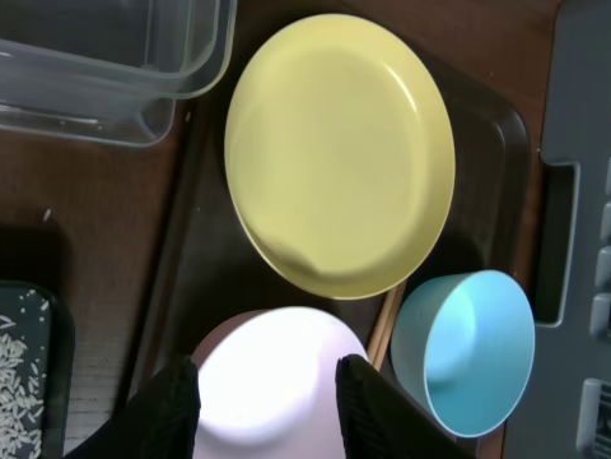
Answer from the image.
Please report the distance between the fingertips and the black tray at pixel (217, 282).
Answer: 16.2 centimeters
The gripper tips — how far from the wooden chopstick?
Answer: 23.6 centimeters
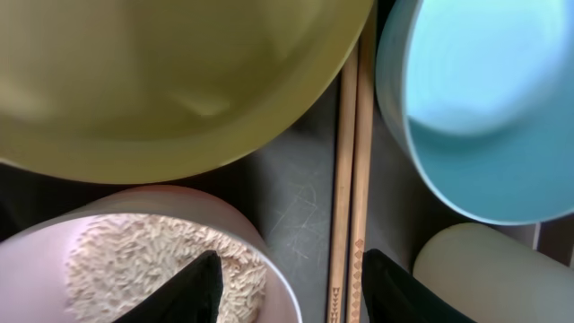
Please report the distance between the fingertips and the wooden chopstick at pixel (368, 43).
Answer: 9.6 centimeters
